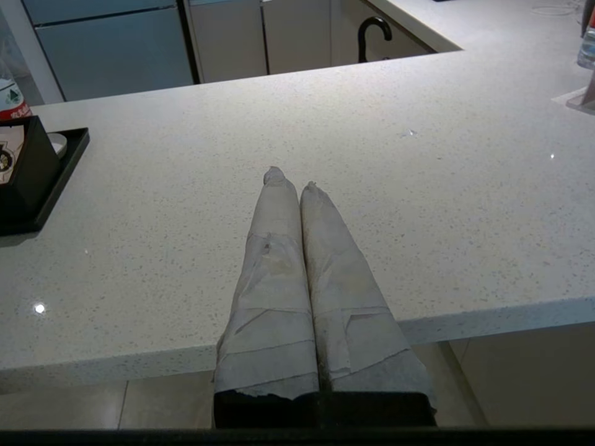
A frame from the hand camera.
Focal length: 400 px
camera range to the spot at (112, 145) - 603 millimetres.
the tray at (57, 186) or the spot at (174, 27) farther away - The spot at (174, 27).
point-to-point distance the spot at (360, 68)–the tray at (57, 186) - 575 millimetres.
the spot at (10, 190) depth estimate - 421 millimetres.
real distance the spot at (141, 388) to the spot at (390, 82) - 1040 millimetres.
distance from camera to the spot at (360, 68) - 786 millimetres.
